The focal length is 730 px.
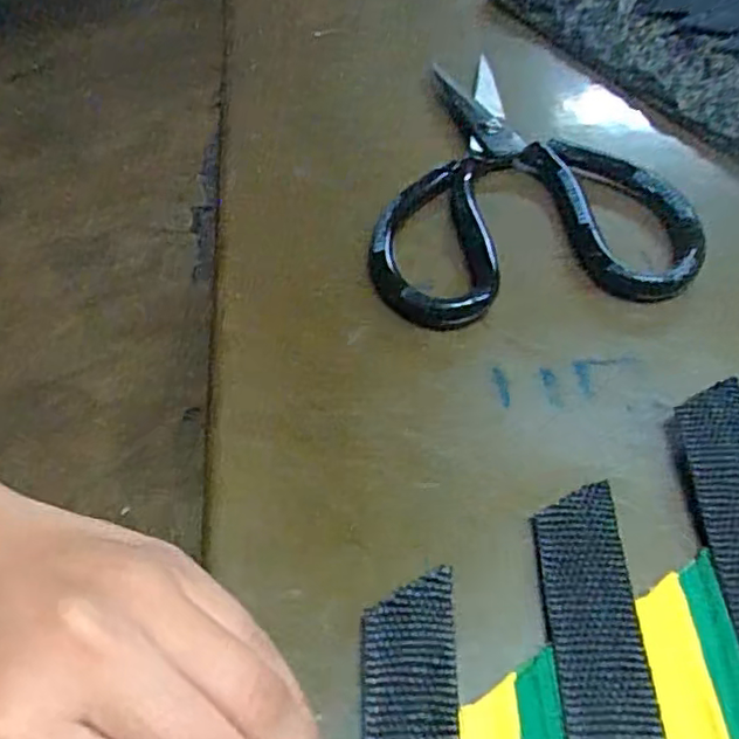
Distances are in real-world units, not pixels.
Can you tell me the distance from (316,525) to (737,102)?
0.279m

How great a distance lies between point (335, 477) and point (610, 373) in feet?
0.354

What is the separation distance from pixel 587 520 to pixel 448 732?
77 millimetres

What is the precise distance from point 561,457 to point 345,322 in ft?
0.318

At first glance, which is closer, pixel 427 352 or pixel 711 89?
pixel 427 352

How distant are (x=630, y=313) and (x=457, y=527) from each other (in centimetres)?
11.3

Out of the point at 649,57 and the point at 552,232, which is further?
the point at 649,57

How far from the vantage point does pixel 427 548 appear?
0.228 meters

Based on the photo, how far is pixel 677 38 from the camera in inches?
14.42

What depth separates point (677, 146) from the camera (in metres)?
0.338

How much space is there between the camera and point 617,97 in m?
0.361

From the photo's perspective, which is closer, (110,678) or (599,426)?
(110,678)

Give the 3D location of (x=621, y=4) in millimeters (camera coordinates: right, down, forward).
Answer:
(135, -196, 390)

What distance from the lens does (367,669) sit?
20.2 cm

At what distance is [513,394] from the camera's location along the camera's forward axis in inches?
10.36

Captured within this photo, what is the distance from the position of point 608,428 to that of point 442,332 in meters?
0.070

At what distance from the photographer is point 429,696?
19.7 centimetres

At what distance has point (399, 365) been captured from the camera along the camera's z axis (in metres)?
0.271

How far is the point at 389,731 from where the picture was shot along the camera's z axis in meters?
0.193

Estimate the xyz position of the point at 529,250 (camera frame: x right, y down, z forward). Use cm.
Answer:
(6.7, -5.0, 30.5)

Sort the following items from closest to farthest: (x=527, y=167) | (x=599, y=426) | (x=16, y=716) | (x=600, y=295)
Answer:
(x=16, y=716), (x=599, y=426), (x=600, y=295), (x=527, y=167)

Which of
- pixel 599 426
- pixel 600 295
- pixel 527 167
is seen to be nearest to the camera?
pixel 599 426

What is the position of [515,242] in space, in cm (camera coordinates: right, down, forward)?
(6.2, -5.4, 30.9)
